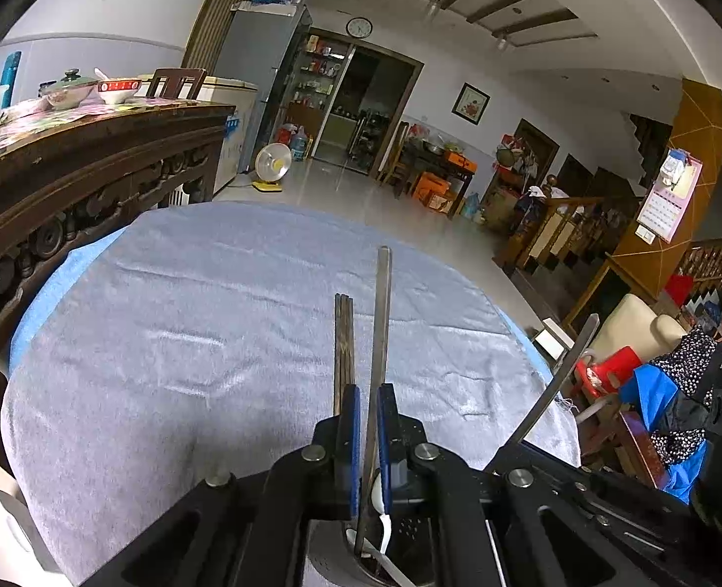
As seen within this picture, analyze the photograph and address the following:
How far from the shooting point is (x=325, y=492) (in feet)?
0.219

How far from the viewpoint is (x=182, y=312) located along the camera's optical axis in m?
0.326

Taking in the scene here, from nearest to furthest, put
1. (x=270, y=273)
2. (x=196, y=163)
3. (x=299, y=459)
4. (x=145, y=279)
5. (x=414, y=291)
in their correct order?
1. (x=299, y=459)
2. (x=145, y=279)
3. (x=270, y=273)
4. (x=414, y=291)
5. (x=196, y=163)

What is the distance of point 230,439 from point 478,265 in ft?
9.785

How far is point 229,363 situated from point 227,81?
1.786 metres

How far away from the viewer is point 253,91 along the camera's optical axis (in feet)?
6.252

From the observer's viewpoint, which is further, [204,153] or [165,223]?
[204,153]

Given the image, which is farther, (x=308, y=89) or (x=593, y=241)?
(x=308, y=89)

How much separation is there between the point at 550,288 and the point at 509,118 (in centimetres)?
310.3

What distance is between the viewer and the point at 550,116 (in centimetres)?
378.2

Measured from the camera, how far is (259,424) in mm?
255

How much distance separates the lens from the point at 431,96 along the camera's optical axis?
12.446ft

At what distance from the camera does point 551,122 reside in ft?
12.609

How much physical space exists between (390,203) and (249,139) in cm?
184.3

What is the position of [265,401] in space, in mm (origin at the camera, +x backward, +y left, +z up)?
(-278, 95, -106)

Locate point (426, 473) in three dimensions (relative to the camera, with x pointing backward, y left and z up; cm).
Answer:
(-7.1, -1.8, -4.8)

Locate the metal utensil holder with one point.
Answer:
(335, 566)

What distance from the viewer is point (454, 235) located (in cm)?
343.0
